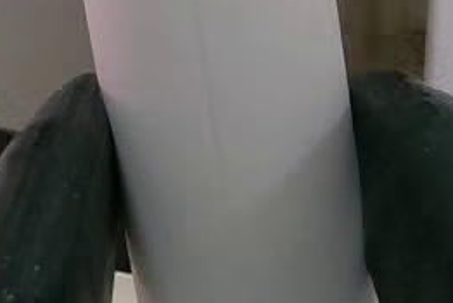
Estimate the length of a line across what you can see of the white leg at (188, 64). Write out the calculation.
Actual span ≈ 2.9 cm
Opposite edges: (101, 77), (339, 42)
Span in the image = √((339 − 101)² + (77 − 42)²) = 241 px
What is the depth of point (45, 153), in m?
0.073
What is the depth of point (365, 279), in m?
0.084
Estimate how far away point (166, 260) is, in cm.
8.4
